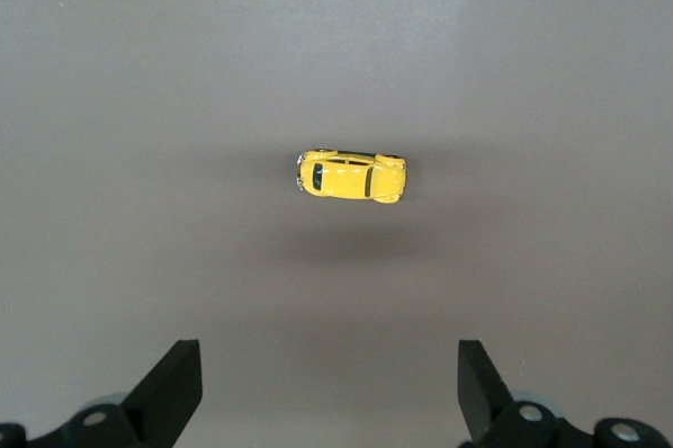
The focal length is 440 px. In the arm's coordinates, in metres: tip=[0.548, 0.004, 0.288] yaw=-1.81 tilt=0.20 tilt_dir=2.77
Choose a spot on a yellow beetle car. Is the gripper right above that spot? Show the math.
Yellow beetle car: pixel (329, 172)
Spot straight below the gripper: (355, 171)
Error right in the picture ≈ -0.025 m
Error up in the picture ≈ -0.001 m
Picture right, in the arm's axes = (cos(yaw), sin(yaw)) = (cos(-1.81), sin(-1.81)) = (-0.237, -0.972)
Picture up, in the arm's axes = (-sin(yaw), cos(yaw)) = (0.972, -0.237)
Move = error right × picture right + error up × picture up = -0.025 × (-0.237, -0.972) + (-0.001) × (0.972, -0.237) = (0.005, 0.025) m
New position = tip + move = (0.548, 0.004) + (0.005, 0.025) = (0.553, 0.029) m
Distance to move = √(0.005² + 0.025²) = 0.025 m
Lined up (within 0.02 m)? 0.025 ≥ 0.02, so no
